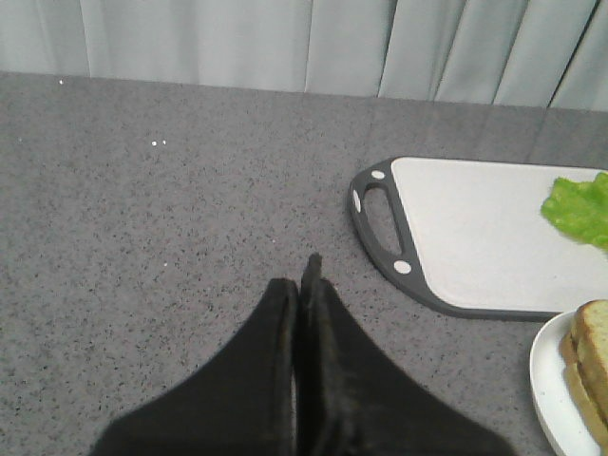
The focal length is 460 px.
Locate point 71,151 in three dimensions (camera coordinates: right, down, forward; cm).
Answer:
(-26.2, -6.2, 52.8)

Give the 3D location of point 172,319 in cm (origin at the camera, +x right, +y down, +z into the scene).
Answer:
(-10.2, 8.6, 35.9)

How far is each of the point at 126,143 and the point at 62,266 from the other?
0.668 ft

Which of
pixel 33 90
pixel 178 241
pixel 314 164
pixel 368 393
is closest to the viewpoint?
pixel 368 393

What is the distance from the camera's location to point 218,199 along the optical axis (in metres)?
0.483

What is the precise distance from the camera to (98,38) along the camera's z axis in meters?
0.655

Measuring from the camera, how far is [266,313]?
10.3cm

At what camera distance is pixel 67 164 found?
50.7 centimetres

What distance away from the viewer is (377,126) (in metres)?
0.650

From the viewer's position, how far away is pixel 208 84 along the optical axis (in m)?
0.707

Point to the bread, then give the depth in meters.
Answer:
(591, 365), 0.321 meters

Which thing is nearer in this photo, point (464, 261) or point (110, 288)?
point (110, 288)

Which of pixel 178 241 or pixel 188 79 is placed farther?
pixel 188 79

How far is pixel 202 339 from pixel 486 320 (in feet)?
0.753

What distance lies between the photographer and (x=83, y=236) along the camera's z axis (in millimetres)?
423

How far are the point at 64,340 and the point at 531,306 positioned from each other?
36.8 centimetres

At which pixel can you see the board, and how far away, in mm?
(475, 234), 466 mm

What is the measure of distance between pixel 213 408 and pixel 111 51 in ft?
2.313

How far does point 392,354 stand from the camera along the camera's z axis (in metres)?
0.351
